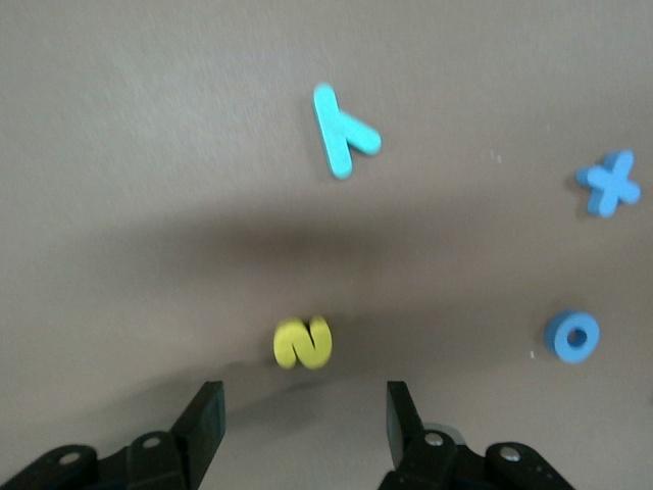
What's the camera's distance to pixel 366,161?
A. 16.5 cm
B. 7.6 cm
A
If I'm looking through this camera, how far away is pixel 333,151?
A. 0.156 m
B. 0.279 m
A
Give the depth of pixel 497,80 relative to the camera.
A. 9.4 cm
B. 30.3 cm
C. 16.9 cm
C
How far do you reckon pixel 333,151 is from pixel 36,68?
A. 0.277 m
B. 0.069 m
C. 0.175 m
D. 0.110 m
D
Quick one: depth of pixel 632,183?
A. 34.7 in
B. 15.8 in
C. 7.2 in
C
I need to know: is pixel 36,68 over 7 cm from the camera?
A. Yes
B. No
A
